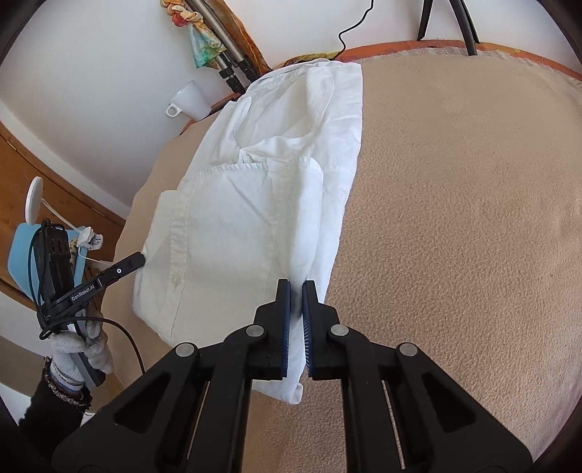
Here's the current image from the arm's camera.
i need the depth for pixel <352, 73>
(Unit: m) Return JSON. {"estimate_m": 0.234}
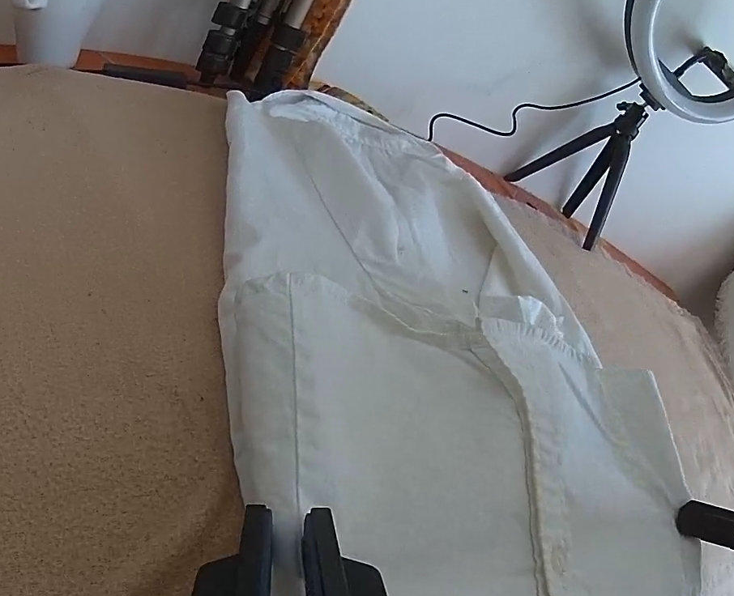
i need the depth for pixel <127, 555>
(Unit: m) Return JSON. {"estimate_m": 0.112}
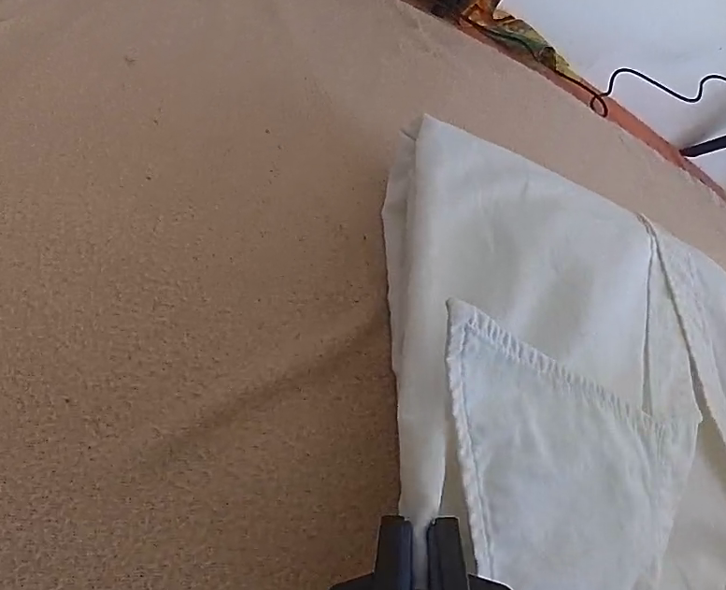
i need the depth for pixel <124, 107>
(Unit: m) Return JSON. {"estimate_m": 0.193}
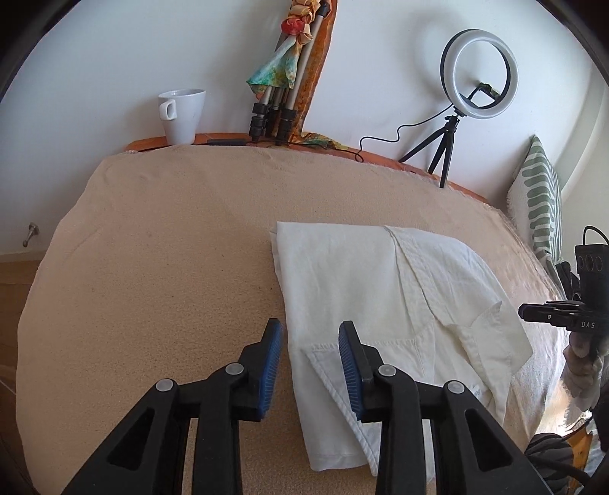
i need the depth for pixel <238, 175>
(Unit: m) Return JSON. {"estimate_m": 0.274}
